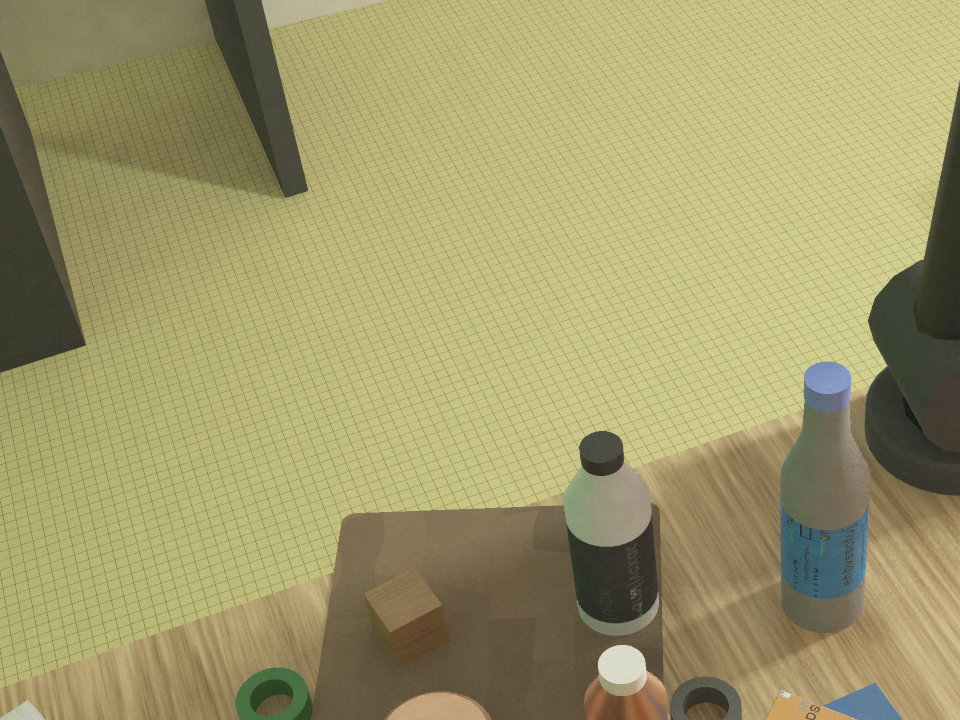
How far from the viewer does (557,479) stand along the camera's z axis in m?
2.374

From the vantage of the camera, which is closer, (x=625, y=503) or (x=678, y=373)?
(x=625, y=503)

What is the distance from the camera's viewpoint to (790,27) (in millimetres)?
3112

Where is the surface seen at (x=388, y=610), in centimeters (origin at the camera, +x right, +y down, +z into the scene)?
(-6.7, 18.3, 123.1)

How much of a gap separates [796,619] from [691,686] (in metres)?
0.102

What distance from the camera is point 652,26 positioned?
124.88 inches

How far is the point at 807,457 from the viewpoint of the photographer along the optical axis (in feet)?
3.677

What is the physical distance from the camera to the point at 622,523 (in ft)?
3.807

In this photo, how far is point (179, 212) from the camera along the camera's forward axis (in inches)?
115.59

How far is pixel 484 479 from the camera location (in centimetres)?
239.1

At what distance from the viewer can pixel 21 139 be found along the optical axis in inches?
110.24

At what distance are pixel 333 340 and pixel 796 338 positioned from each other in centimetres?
71.4

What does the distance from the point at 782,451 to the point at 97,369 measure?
1.561 m

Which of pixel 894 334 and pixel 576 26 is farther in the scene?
pixel 576 26

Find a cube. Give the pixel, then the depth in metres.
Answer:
(407, 617), 1.224 metres

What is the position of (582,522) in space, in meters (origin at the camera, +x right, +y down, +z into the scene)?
(0.071, 0.112, 1.166)

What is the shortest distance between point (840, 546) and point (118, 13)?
7.943 feet

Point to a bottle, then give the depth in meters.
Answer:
[611, 539], 1.167 meters

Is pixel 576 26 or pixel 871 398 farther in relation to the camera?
pixel 576 26
